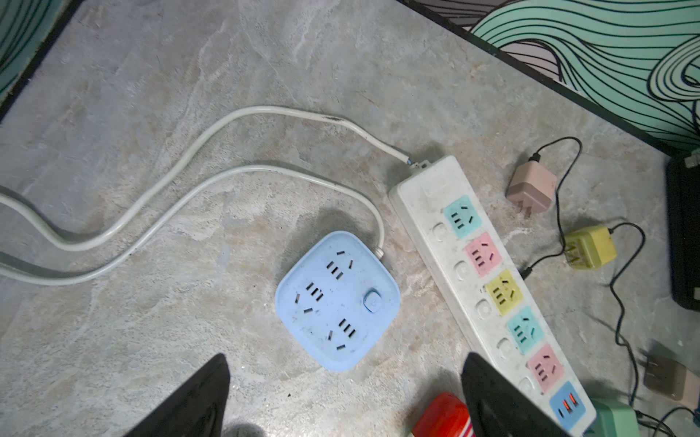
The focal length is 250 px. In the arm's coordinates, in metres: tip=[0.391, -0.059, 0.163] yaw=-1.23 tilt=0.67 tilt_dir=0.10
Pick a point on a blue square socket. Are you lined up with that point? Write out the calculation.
Blue square socket: at (336, 300)
Spot straight below the gripper: (319, 310)
Error right in the image: about 0.015 m
Error up in the image: about 0.007 m
Image right, in the arm's axes = (cos(yaw), sin(yaw)) = (cos(-1.23), sin(-1.23)) = (0.334, -0.942)
Image up, in the arm's axes = (-sin(yaw), cos(yaw)) = (0.942, 0.334)
Move = error right * image right + error up * image up = 0.015 * (0.334, -0.942) + 0.007 * (0.942, 0.334) = (0.012, -0.012) m
New position = tip + move = (0.391, -0.059) + (0.012, -0.012) = (0.403, -0.071) m
Length of the move = sqrt(0.012^2 + (-0.012)^2) = 0.017 m
Lined up (within 0.02 m)? 0.017 < 0.02, so yes
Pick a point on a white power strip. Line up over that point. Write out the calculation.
White power strip: at (488, 288)
Spot straight below the gripper: (319, 310)
Error right in the image: about 0.174 m
Error up in the image: about 0.015 m
Image right, in the arm's axes = (cos(yaw), sin(yaw)) = (cos(-1.23), sin(-1.23)) = (0.334, -0.942)
Image up, in the arm's axes = (-sin(yaw), cos(yaw)) = (0.942, 0.334)
Move = error right * image right + error up * image up = 0.174 * (0.334, -0.942) + 0.015 * (0.942, 0.334) = (0.072, -0.159) m
New position = tip + move = (0.391, -0.059) + (0.072, -0.159) = (0.463, -0.218) m
Length of the move = sqrt(0.072^2 + (-0.159)^2) = 0.175 m
Lined up before the move (within 0.02 m)? 0.175 >= 0.02, so no
